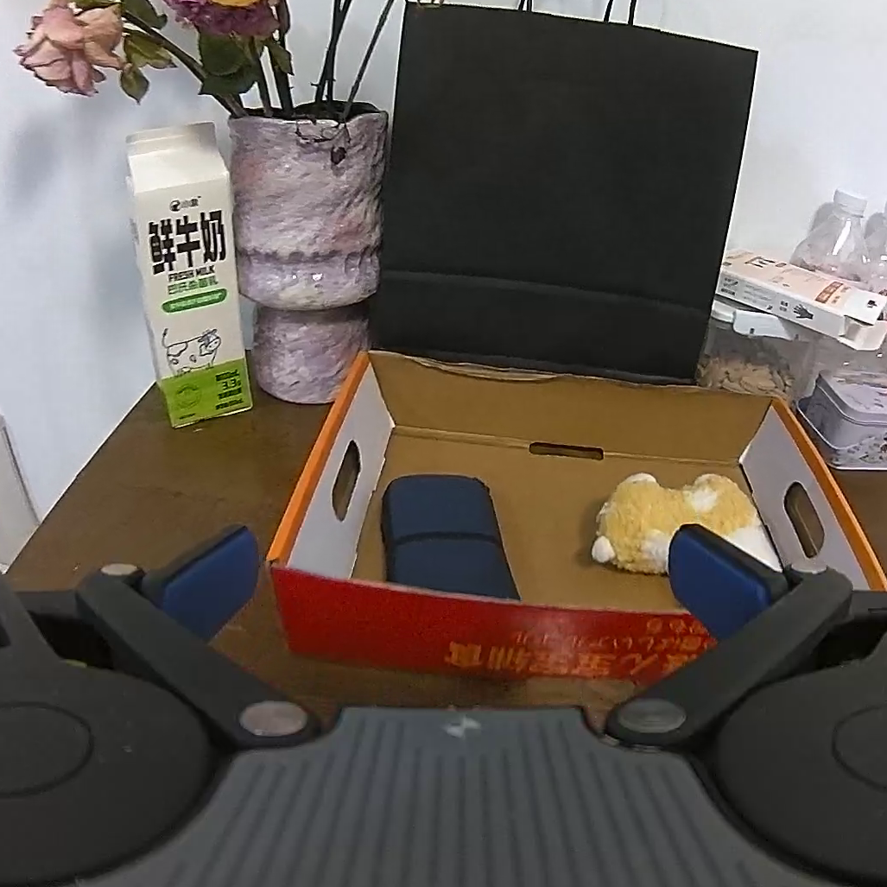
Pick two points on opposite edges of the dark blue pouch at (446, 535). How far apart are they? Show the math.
Actual size: about 7.2 cm
Endpoints: (381, 531), (502, 539)
Apparent size = sqrt((502 - 381)^2 + (539 - 531)^2) = 121 px
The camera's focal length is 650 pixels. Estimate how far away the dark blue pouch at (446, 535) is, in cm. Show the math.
Distance from the camera = focal length * actual size / apparent size = 650 * 7.2 / 121 = 38.7 cm
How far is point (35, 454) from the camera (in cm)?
74.3
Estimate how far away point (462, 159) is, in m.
0.438
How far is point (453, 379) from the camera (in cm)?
48.0
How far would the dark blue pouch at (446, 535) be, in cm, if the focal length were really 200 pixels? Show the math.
Distance from the camera = focal length * actual size / apparent size = 200 * 7.2 / 121 = 11.9 cm
